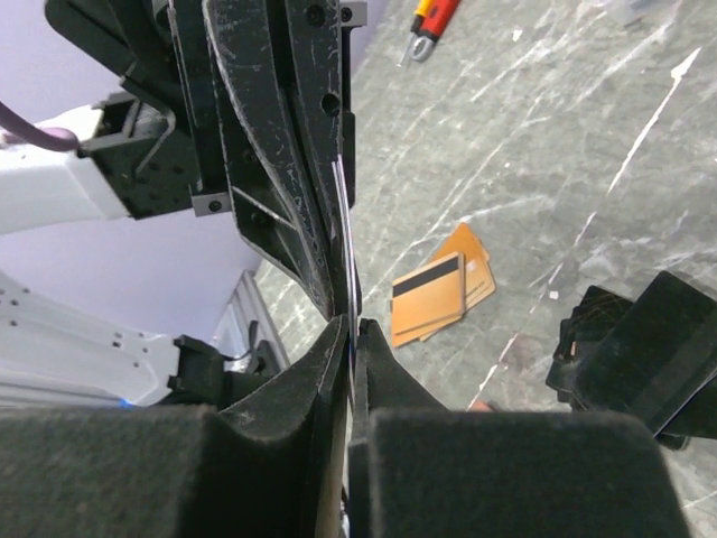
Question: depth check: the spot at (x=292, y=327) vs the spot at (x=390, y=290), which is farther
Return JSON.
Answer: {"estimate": "spot at (x=292, y=327)"}

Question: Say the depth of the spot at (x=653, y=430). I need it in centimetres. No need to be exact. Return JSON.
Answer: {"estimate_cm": 24}

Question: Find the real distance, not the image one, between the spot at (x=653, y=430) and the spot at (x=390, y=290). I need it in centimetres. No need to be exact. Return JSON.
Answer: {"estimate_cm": 28}

